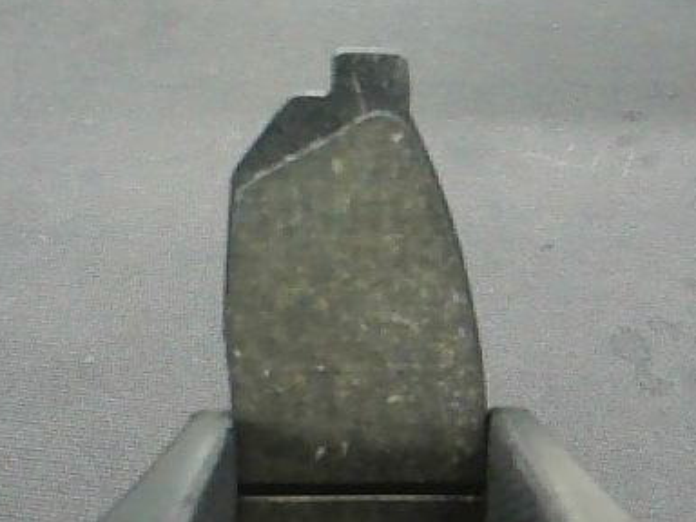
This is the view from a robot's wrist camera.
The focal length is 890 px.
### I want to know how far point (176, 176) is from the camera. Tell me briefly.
Relative to the camera, point (176, 176) sits at a depth of 58.4 centimeters.

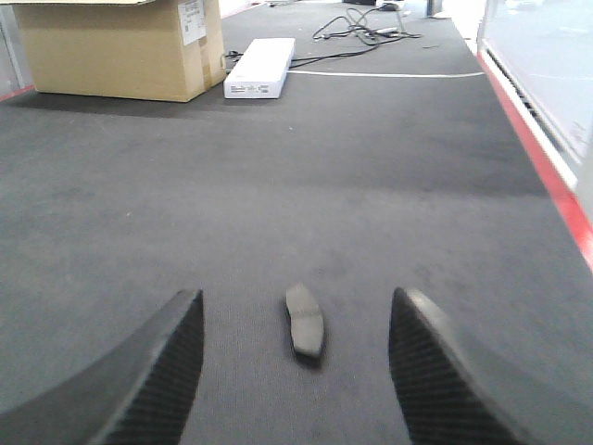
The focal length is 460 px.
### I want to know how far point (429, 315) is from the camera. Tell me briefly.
Relative to the camera, point (429, 315) sits at a depth of 10.0 centimeters.

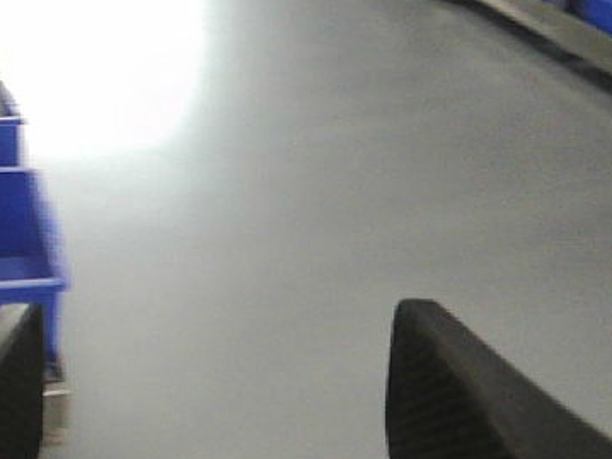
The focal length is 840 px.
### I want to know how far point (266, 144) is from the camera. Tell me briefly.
Relative to the camera, point (266, 144) sits at a depth of 232.4 centimeters.

